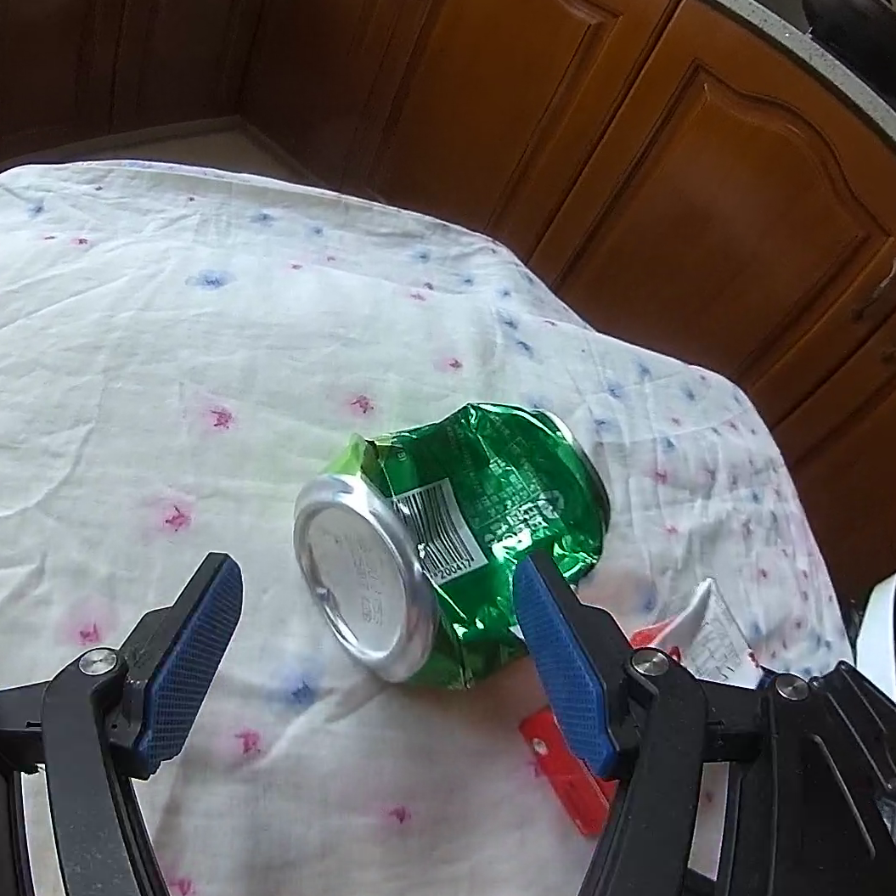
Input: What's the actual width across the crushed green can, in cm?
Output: 8.2
